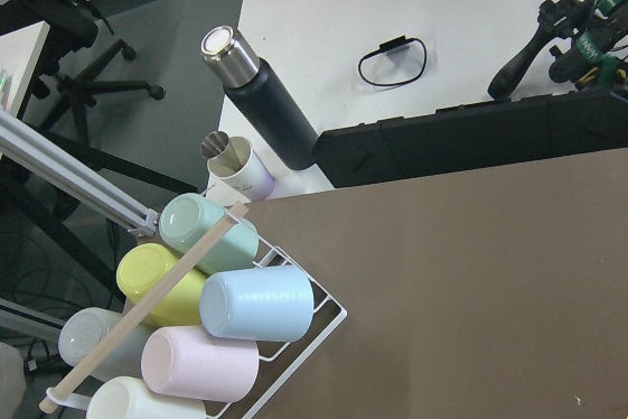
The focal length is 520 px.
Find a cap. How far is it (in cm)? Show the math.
Pixel: (227, 53)
Opposite edges: (213, 70), (247, 42)
Size in pixels = sqrt((247 - 213)^2 + (70 - 42)^2) = 44 px
Actual size ≈ 5.4 cm
Depth = focal length * actual size / size in pixels = 520 * 5.4 / 44 = 63.8 cm
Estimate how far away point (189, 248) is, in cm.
50.3
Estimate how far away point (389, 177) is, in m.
0.691
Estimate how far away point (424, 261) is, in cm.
57.4
